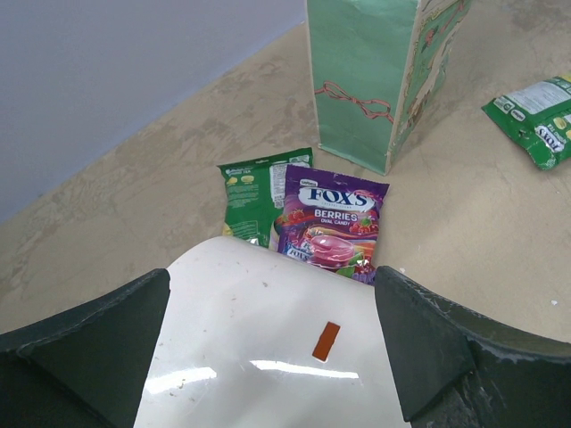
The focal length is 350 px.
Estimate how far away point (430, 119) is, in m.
0.518
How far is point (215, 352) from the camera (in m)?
0.178
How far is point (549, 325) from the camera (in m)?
0.373
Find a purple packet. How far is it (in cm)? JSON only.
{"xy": [330, 218], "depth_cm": 43.5}
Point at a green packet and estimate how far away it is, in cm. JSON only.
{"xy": [532, 115], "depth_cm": 46.3}
